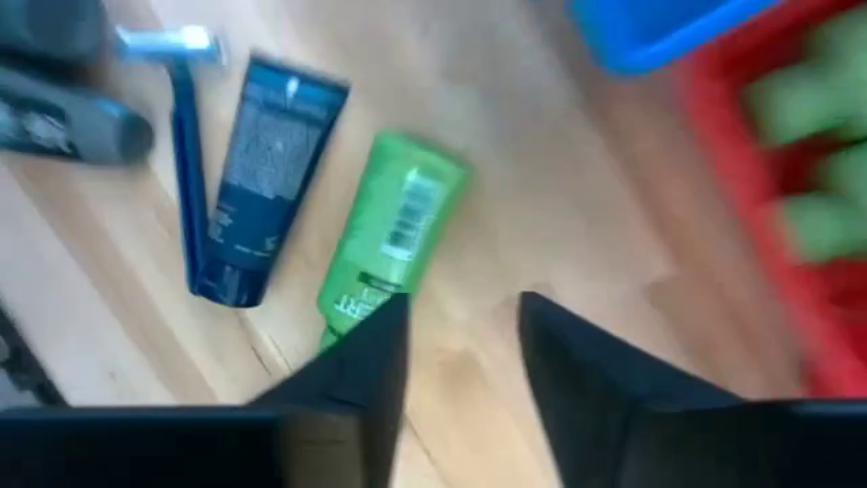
Question: Sighting down the gripper, is the green bottle at (390, 233) within 1 centimetre of that line? Write 1 for yes and 0 for no.
Answer: 0

Question: Sighting down the gripper, is the thin blue razor at (183, 149) within 5 centimetres of that line? Write 1 for yes and 0 for no.
Answer: 0

Question: Sighting down the gripper, is the dark tube at (262, 176) within 3.6 centimetres of that line? Write 1 for yes and 0 for no.
Answer: 0

Question: In gripper-forward terms, how far away is the thin blue razor at (183, 149) from the tips, in centimeters? No need to be exact. Say it as you would aloud.
Answer: Ten centimetres.

Question: fingertips to the green bottle at (390, 233), forward component along the gripper's axis only, in centimeters? No need to be exact. Say it as you would aloud.
Answer: Six centimetres.

